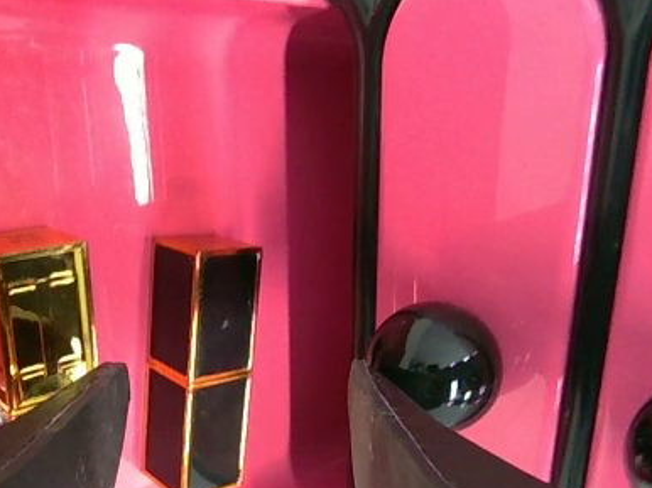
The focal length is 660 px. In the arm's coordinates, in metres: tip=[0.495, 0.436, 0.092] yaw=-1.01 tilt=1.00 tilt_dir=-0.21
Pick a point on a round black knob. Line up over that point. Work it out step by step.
Round black knob: pixel (429, 348)
Where the gripper would land: (105, 332)
Error right in the picture ≈ 0.027 m
Error up in the picture ≈ 0.008 m (as if seen from straight overhead; perspective puts the point's pixel below the landing spot)
Picture right, in the arm's axes = (cos(yaw), sin(yaw)) = (cos(-1.01), sin(-1.01)) = (0.532, -0.847)
Picture up, in the arm's axes = (-sin(yaw), cos(yaw)) = (0.847, 0.532)
Move = error right × picture right + error up × picture up = 0.027 × (0.532, -0.847) + 0.008 × (0.847, 0.532) = (0.021, -0.019) m
Goal = tip + move = (0.495, 0.436) + (0.021, -0.019) = (0.516, 0.417) m
Distance to move = √(0.021² + (-0.019)²) = 0.028 m
Lined up already (within 0.02 m)? 0.028 ≥ 0.02, so no
